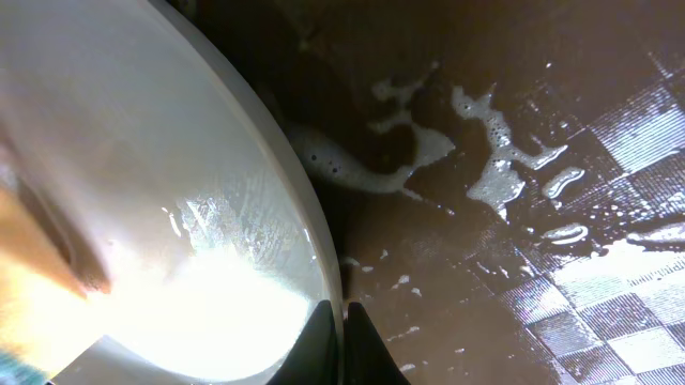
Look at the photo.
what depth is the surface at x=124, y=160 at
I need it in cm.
About 11 cm.

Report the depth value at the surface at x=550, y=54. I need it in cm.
About 6 cm from the camera.

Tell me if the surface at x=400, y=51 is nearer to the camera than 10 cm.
yep

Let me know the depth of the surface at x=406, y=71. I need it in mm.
71 mm or so.

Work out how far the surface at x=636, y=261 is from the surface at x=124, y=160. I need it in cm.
Close to 14 cm.

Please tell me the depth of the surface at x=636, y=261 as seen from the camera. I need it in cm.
It's roughly 7 cm from the lens.

